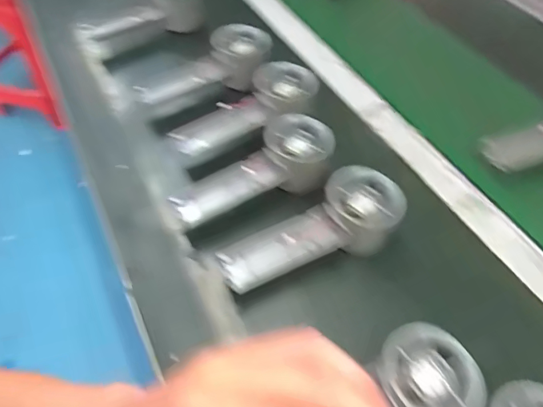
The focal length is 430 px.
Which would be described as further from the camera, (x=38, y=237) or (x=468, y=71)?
(x=38, y=237)

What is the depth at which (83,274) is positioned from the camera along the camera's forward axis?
54.66 inches

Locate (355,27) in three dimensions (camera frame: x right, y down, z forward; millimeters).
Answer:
(136, -287, 683)

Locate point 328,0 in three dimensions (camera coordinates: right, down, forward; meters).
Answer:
(0.089, -0.316, 0.648)

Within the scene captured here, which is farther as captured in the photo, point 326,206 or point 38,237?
point 38,237

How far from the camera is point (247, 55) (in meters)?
0.487

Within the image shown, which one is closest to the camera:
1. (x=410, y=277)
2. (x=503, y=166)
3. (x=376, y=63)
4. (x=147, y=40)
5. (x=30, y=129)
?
(x=503, y=166)

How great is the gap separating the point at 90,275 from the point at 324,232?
1219mm

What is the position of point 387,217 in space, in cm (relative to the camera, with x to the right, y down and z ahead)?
(9.5, 1.1, 36.0)

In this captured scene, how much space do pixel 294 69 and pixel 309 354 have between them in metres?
0.334

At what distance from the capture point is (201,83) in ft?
1.571

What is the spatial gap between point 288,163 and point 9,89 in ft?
3.901

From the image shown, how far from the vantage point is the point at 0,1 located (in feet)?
3.384

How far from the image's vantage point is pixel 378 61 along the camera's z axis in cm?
72.5

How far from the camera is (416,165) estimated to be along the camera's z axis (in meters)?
0.450

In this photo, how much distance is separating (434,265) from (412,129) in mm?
150

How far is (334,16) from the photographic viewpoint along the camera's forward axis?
0.665 m

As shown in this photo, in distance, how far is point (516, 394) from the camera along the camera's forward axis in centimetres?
29.0

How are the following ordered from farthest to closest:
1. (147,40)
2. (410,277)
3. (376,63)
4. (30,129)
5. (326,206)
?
1. (30,129)
2. (376,63)
3. (147,40)
4. (410,277)
5. (326,206)

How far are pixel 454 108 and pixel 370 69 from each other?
168mm

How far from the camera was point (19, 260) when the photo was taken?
133.1cm

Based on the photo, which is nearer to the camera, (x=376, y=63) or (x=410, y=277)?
(x=410, y=277)

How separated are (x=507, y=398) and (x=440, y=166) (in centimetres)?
23.6
